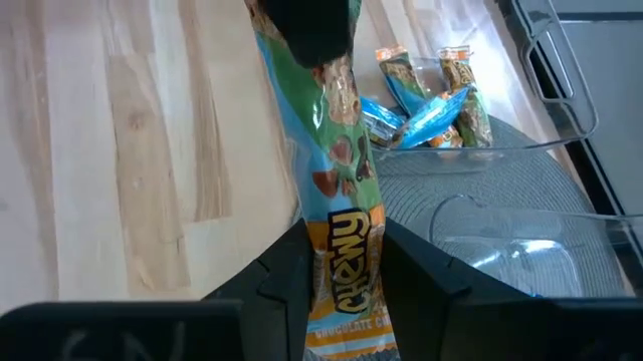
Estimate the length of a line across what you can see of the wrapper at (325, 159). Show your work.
Real span ≈ 2.0 cm
Edge pixels: (294, 165), (370, 151)
Span in pixels = √((370 − 294)² + (165 − 151)²) = 77 px
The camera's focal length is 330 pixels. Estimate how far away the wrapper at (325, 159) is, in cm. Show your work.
Distance = focal length × real span / span in pixels = 330 × 2.0 / 77 = 8.6 cm
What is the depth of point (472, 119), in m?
0.348
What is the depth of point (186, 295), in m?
0.253
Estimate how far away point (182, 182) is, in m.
0.279
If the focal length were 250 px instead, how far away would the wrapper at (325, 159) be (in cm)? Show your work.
Distance = focal length × real span / span in pixels = 250 × 2.0 / 77 = 6.5 cm
